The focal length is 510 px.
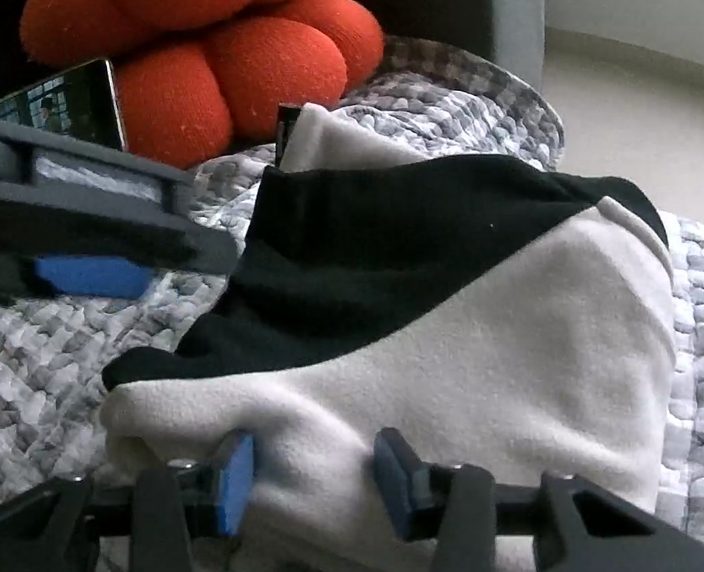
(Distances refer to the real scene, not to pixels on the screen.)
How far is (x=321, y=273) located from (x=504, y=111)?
384mm

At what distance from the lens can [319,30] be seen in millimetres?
424

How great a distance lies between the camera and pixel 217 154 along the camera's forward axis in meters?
0.393

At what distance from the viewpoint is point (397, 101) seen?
0.449m

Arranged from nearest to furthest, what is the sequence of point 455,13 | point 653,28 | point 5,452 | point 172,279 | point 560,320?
point 560,320, point 5,452, point 172,279, point 455,13, point 653,28

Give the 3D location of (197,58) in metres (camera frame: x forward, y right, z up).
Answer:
(0.380, -0.125, 0.192)

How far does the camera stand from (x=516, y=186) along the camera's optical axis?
20.5 cm

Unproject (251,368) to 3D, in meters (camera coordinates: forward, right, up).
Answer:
(0.175, -0.035, -0.029)

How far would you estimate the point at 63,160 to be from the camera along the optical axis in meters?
0.100

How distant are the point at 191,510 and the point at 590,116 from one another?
59.78 inches

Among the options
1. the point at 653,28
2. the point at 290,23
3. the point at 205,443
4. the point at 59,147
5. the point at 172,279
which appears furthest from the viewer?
the point at 653,28

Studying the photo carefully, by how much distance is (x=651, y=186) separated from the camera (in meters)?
1.038

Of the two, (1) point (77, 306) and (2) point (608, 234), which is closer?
(2) point (608, 234)

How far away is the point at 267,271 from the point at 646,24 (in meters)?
1.947

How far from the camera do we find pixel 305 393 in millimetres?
164

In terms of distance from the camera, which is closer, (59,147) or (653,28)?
(59,147)

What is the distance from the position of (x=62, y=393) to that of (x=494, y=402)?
0.225 meters

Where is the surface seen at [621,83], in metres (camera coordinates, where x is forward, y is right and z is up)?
(1.464, 0.930, 0.702)

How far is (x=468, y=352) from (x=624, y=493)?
0.073 meters

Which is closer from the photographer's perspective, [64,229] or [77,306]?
[64,229]

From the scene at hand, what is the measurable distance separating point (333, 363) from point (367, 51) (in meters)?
0.364

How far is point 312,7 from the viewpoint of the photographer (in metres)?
0.431

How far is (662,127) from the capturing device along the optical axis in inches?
48.71
